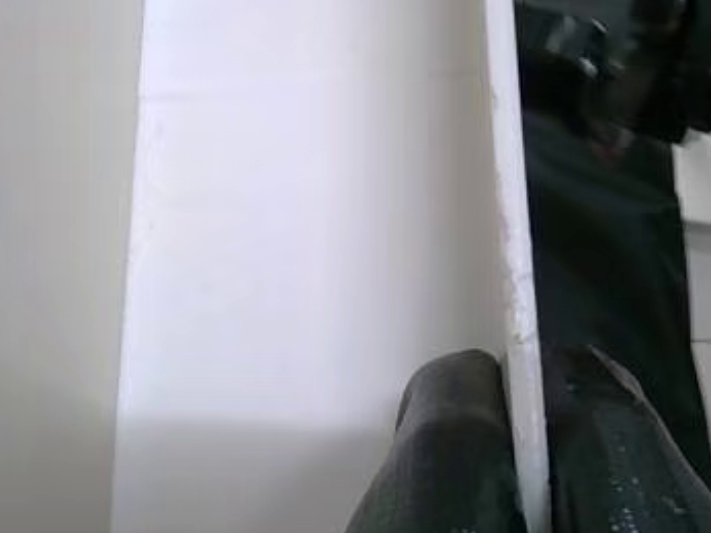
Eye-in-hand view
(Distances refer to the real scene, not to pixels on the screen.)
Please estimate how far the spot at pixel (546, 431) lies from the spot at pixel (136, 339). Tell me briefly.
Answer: About 4.1 in.
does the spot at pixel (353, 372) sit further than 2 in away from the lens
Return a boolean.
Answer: true
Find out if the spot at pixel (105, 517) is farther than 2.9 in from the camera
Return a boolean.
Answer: true
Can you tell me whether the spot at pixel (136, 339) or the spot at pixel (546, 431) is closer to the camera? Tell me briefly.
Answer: the spot at pixel (546, 431)
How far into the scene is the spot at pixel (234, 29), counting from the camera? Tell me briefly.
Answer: 7.3 in or so.
